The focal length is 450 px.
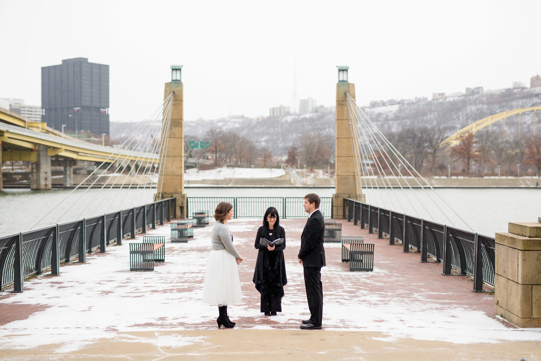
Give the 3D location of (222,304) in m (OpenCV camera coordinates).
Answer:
(-0.59, 1.54, 5.60)

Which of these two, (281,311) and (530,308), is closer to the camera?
(530,308)

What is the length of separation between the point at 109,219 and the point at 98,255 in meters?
1.97

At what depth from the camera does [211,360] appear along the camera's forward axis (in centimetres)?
447

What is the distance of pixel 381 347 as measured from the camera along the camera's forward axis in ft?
16.2

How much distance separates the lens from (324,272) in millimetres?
10219

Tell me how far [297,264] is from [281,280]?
5.07m

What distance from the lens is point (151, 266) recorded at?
10398mm

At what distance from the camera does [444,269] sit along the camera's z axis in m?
10.0

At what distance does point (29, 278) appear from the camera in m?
9.34

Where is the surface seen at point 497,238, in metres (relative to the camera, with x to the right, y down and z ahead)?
(3.21, 0.81, 6.37)

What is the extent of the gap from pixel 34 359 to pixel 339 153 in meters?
20.8

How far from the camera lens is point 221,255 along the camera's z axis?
18.6 feet

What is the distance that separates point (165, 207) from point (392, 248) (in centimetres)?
1225

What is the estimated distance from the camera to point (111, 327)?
5.93 m

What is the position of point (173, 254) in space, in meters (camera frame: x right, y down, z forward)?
(-2.78, 2.11, 12.84)

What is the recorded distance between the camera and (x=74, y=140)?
79.8 meters

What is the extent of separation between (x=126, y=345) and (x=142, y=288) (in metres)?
3.73

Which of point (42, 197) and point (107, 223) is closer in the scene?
point (107, 223)

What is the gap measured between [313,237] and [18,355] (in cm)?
345

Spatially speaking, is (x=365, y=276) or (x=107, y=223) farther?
(x=107, y=223)

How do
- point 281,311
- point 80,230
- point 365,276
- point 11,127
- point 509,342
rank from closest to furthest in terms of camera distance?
1. point 509,342
2. point 281,311
3. point 365,276
4. point 80,230
5. point 11,127

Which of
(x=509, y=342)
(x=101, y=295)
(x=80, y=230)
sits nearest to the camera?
(x=509, y=342)
